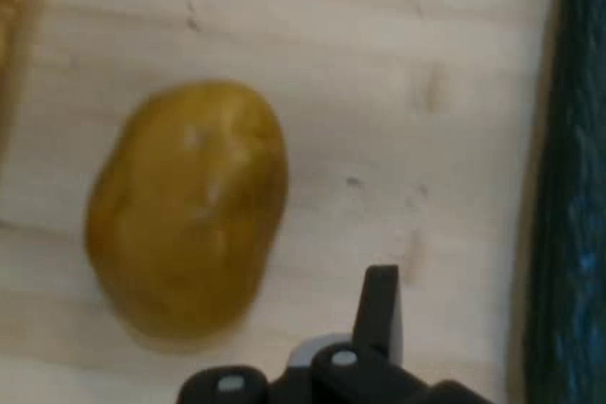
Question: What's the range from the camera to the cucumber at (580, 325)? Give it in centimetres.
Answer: 29.0 centimetres

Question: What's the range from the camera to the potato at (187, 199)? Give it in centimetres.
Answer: 28.5 centimetres

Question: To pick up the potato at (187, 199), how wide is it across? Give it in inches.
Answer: 2.4 inches

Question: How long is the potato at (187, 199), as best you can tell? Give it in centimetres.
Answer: 8.9 centimetres

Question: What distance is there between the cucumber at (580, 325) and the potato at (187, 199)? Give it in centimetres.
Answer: 13.5 centimetres

